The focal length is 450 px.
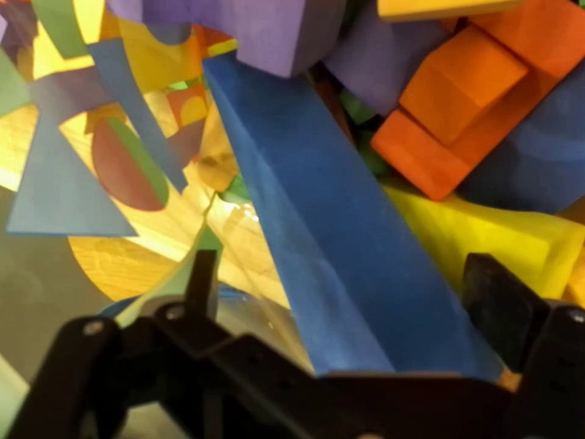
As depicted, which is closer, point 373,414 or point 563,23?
point 373,414

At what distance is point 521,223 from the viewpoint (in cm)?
16.5

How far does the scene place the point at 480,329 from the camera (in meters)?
0.152

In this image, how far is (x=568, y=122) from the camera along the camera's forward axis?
16.6 cm

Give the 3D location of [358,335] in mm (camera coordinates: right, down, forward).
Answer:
(21, 37, 146)

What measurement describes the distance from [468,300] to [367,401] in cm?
8.9

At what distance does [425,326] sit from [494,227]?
4.6cm

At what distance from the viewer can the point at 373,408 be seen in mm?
84

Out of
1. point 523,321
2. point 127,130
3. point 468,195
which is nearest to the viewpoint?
point 523,321

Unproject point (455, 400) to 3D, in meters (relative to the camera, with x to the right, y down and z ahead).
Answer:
(0.032, 0.036, 0.091)

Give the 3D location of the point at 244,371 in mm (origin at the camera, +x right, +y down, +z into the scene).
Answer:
(-9, 29, 85)

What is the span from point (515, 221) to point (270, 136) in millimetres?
93

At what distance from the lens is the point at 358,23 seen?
0.170 meters

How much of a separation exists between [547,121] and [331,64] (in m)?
0.082

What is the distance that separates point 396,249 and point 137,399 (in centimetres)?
9.4

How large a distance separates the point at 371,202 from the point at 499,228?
46 millimetres

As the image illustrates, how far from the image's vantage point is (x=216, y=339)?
9.9 cm

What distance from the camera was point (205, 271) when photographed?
0.136 metres

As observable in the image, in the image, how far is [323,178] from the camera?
6.23 inches

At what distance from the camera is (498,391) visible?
0.308 ft

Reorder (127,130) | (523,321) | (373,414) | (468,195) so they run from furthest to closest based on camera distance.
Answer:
(468,195)
(127,130)
(523,321)
(373,414)

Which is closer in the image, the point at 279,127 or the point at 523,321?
the point at 523,321

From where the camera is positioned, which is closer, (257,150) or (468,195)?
(257,150)
